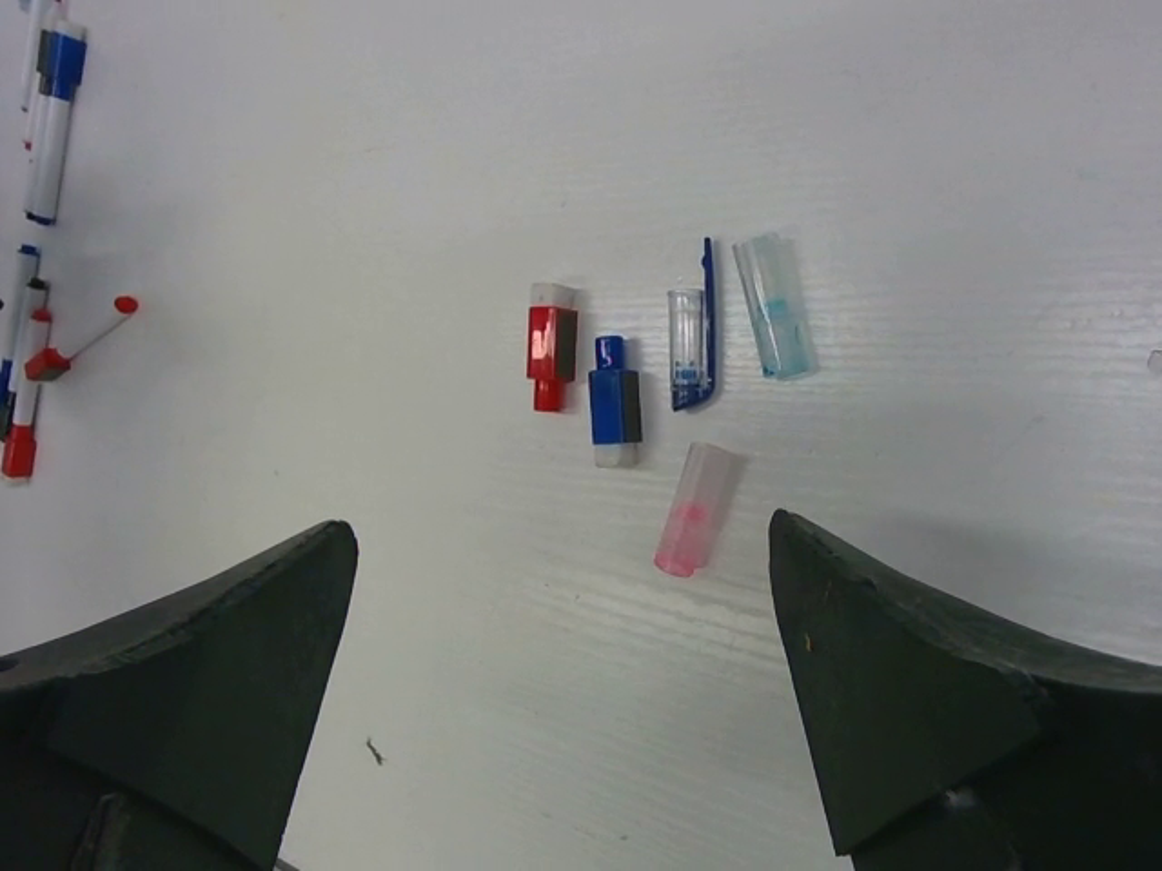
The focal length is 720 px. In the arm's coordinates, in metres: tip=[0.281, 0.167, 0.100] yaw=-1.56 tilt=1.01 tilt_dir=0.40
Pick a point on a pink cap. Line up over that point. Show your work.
Pink cap: pixel (712, 467)
Going straight down, the gripper lands at: (689, 512)
Offset right in the image ≈ 0.006 m
Offset up in the image ≈ 0.013 m
Image right, in the arm's axes = (cos(yaw), sin(yaw)) = (cos(-1.56), sin(-1.56)) = (0.011, -1.000)
Image up, in the arm's axes = (-sin(yaw), cos(yaw)) = (1.000, 0.011)
Move = offset right × image right + offset up × image up = 0.006 × (0.011, -1.000) + 0.013 × (1.000, 0.011) = (0.013, -0.006) m
Target = tip + move = (0.281, 0.167) + (0.013, -0.006) = (0.294, 0.161) m
Distance to move = √(0.013² + (-0.006)²) = 0.014 m
Lined up before moving (within 0.02 m)? 0.014 < 0.02, so yes
